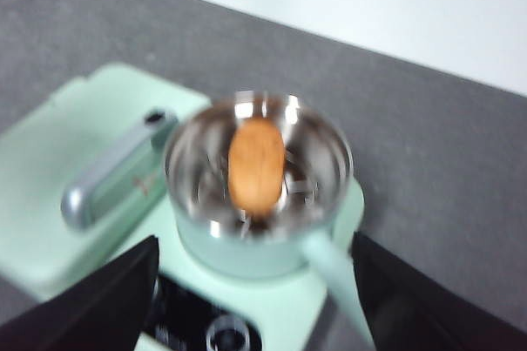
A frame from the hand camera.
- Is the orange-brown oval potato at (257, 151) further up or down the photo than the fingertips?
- up
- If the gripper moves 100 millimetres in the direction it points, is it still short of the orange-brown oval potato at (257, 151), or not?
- yes
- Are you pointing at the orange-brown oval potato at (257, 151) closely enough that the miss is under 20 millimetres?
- no
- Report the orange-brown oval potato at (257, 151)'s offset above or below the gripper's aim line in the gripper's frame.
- down by 47 millimetres
